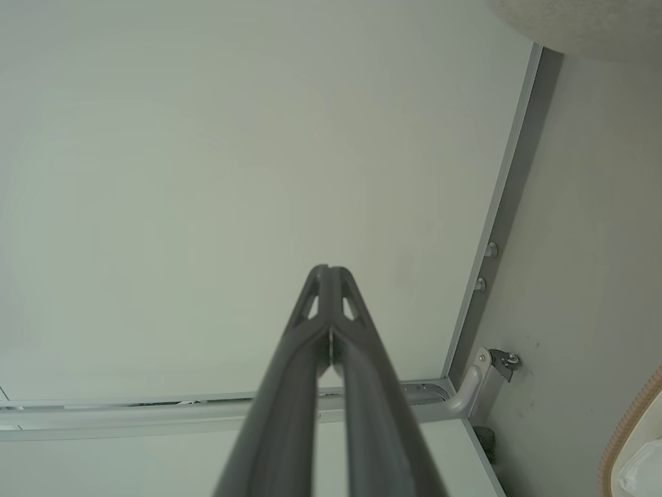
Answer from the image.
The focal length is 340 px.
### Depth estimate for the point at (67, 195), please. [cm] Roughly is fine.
60 centimeters

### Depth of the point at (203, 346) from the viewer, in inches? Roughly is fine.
32 inches

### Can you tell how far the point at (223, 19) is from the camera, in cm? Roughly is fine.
51 centimeters

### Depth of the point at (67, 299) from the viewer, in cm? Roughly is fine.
70 centimeters

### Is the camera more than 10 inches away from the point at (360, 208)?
yes

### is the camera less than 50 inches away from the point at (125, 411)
yes

